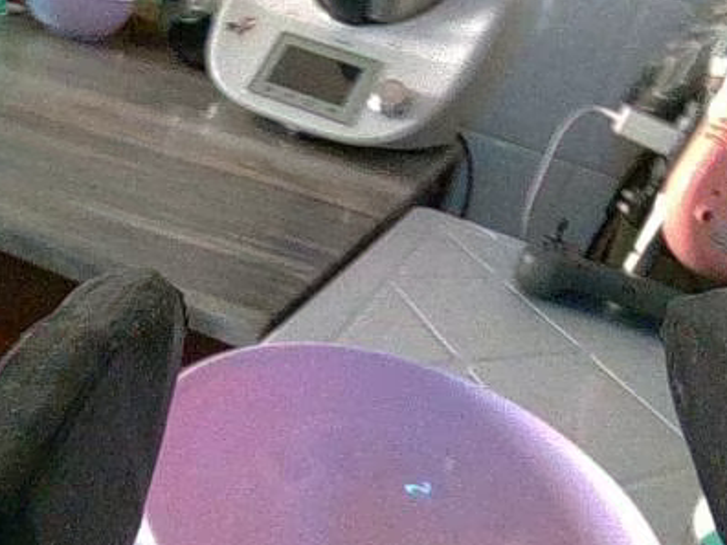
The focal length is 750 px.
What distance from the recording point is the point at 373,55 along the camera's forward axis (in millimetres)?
761

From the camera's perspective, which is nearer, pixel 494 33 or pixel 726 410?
pixel 726 410

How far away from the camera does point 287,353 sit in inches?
8.89

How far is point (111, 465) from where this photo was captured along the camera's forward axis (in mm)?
74

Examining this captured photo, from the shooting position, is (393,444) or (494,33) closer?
(393,444)

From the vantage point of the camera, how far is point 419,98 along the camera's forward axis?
73.8cm

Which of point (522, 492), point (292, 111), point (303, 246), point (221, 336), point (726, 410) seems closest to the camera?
point (726, 410)

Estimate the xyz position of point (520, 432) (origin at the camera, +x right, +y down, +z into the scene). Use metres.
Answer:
(0.050, 0.051, 0.240)

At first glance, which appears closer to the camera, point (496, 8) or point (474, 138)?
point (496, 8)

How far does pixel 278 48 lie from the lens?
2.551ft

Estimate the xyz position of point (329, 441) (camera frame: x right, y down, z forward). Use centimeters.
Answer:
(-1.1, 5.4, 23.8)

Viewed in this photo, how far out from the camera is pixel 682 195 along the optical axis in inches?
22.19

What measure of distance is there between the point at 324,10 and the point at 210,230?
0.402m

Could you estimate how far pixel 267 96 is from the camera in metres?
0.759

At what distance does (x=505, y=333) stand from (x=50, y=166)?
12.74 inches

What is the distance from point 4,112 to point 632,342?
1.649 feet

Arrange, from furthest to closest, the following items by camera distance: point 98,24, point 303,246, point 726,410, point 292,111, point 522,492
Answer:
point 98,24 → point 292,111 → point 303,246 → point 522,492 → point 726,410

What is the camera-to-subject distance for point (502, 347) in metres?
0.441

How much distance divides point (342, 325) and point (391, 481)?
171 millimetres

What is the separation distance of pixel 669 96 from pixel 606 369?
1.385ft

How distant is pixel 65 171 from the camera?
0.503 m

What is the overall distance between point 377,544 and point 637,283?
352mm

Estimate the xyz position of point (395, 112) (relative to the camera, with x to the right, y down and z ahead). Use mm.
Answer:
(31, -157, 735)
